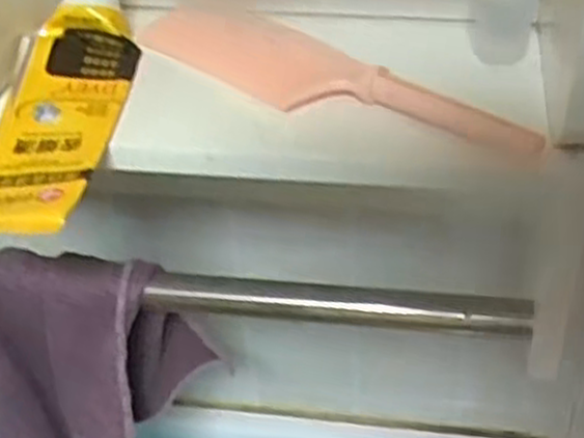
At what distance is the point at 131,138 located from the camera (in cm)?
31.3

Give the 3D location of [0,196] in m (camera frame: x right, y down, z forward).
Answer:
(-0.102, -0.008, 0.291)

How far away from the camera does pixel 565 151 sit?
0.285m

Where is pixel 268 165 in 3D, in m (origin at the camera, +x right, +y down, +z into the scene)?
(-0.009, -0.020, 0.309)

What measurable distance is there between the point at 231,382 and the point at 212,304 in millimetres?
218

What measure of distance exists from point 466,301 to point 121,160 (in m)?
0.164

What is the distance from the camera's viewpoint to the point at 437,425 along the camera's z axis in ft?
1.907

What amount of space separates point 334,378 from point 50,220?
338 mm

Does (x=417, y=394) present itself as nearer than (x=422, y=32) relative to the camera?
No

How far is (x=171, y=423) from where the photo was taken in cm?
60.6

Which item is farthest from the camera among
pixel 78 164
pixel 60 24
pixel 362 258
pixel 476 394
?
pixel 476 394

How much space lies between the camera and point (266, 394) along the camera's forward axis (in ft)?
1.942

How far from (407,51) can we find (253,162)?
12.3 centimetres

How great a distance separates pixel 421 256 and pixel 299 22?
0.169 m

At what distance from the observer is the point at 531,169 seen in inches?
11.46

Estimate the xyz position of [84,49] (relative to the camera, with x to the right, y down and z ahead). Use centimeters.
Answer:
(-9.0, -7.4, 35.7)

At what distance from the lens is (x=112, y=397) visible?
413 mm

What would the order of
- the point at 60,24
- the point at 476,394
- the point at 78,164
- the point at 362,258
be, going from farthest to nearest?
1. the point at 476,394
2. the point at 362,258
3. the point at 60,24
4. the point at 78,164

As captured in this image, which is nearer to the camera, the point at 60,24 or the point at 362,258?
the point at 60,24

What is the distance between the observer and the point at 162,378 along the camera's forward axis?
0.455 metres

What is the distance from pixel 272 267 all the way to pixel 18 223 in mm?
251

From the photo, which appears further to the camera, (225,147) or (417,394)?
(417,394)

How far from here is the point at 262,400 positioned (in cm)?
59.6
